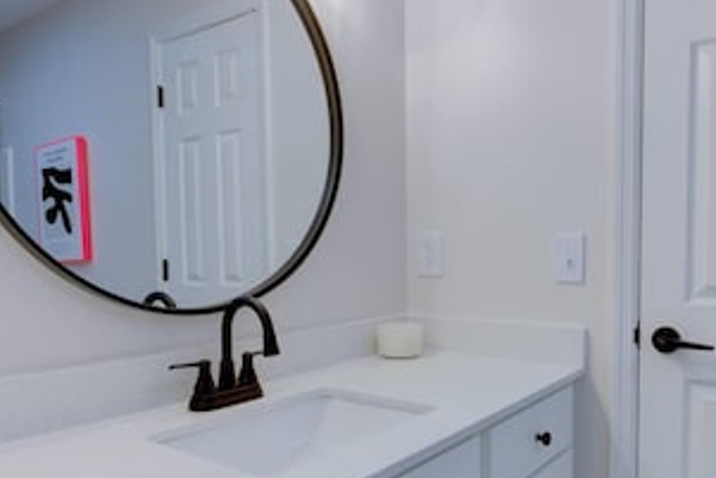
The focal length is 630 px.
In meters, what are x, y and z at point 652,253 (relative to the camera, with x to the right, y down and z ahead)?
(0.73, 0.04, 1.47)

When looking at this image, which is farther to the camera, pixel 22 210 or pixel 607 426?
pixel 607 426

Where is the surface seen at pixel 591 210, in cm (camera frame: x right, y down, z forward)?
(61, -7, 157)

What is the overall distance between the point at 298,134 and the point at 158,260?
51 cm

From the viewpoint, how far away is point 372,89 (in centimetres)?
185

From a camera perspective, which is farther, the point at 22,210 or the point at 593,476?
the point at 593,476

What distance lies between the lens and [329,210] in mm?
1699

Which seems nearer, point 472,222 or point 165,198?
point 165,198

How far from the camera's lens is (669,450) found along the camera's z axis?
144 cm

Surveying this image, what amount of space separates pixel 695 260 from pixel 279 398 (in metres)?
1.02

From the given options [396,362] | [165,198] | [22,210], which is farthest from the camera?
[396,362]

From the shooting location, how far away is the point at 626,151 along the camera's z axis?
4.89 ft

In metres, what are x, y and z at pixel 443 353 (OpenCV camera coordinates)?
(0.26, 0.34, 1.80)

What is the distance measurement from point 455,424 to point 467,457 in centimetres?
8

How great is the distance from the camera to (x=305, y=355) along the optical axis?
161 centimetres

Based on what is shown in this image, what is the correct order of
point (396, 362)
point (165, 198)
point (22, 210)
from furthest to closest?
1. point (396, 362)
2. point (165, 198)
3. point (22, 210)

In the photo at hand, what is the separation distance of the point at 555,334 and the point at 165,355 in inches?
37.9

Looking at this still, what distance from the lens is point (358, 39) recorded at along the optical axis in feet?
5.93

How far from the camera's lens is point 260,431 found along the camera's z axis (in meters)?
1.33

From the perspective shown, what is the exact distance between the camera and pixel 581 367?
1.55 meters

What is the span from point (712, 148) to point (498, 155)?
0.55 m

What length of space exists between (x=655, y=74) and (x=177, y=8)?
110 cm

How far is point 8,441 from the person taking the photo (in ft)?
3.64
